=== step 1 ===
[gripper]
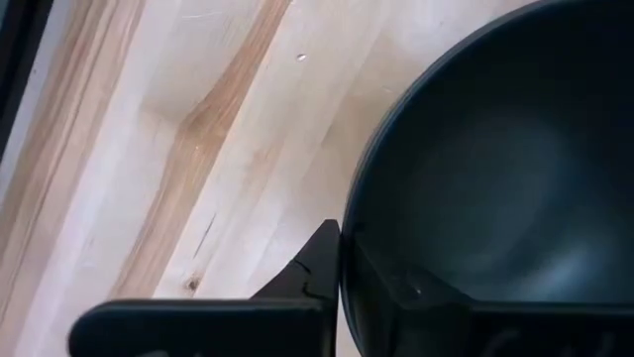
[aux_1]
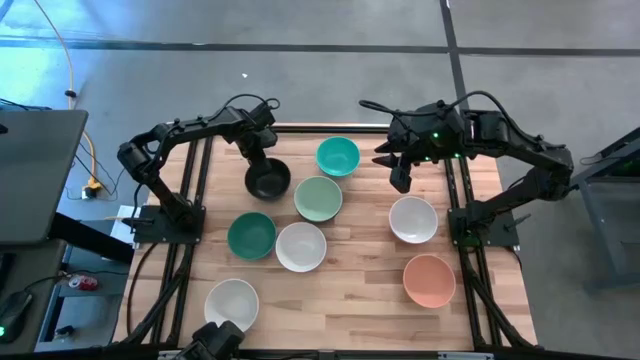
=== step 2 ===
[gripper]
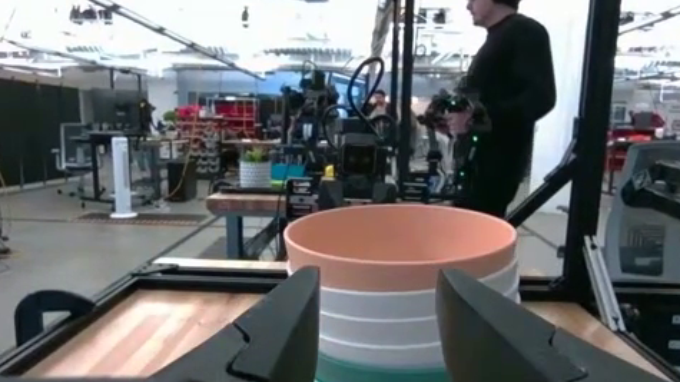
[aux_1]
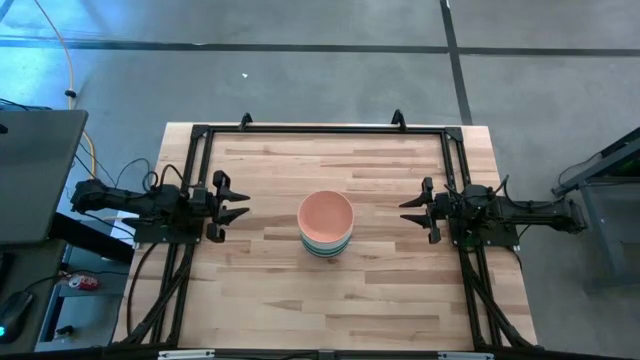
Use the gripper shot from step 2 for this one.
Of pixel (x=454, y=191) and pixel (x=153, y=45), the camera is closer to pixel (x=454, y=191).
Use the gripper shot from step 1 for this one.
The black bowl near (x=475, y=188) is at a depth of 0.15 m.
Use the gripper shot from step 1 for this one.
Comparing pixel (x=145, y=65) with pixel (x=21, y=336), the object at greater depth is pixel (x=21, y=336).
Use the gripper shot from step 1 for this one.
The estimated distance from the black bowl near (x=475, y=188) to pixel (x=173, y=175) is 0.15 m.
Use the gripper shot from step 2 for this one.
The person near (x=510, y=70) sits 1.81 m from the camera.
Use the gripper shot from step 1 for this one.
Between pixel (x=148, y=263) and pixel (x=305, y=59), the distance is 0.14 m.
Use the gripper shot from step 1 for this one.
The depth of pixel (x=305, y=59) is 0.16 m.
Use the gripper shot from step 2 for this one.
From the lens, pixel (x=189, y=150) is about 5.78 m away.
